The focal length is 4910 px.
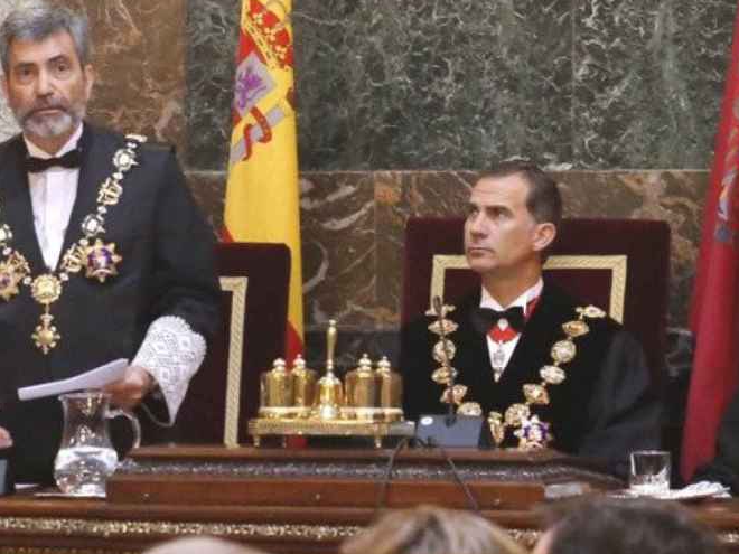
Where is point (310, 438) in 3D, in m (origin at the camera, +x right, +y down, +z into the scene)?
(-0.15, 0.41, 12.36)

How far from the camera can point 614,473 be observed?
12.2 metres

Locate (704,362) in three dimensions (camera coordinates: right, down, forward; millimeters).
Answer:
(962, 244, 14084)

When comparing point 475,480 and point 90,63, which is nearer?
point 475,480

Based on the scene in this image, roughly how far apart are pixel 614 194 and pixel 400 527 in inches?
375

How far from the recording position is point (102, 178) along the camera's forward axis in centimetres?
1187

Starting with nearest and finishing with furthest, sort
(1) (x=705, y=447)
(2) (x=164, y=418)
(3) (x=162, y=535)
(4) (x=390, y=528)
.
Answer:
(4) (x=390, y=528) < (3) (x=162, y=535) < (2) (x=164, y=418) < (1) (x=705, y=447)

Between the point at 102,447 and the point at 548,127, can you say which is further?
the point at 548,127

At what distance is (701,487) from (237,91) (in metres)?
4.36

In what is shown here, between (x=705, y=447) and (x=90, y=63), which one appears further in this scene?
(x=705, y=447)

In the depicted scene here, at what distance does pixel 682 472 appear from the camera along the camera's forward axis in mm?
14055

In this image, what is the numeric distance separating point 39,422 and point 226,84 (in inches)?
154

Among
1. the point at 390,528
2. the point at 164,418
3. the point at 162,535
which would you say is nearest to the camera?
the point at 390,528

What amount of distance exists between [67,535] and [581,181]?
548 centimetres

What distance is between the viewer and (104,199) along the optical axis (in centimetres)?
1180

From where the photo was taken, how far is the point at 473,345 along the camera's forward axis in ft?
43.6

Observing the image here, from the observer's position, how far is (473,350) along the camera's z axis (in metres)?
13.3

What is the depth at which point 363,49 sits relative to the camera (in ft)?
50.0

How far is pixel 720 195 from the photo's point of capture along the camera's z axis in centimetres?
1424

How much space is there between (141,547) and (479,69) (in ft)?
18.3

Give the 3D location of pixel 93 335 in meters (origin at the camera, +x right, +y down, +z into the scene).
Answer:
(-0.65, 0.14, 11.60)

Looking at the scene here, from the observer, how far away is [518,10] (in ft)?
49.3

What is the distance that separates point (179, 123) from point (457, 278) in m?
1.88
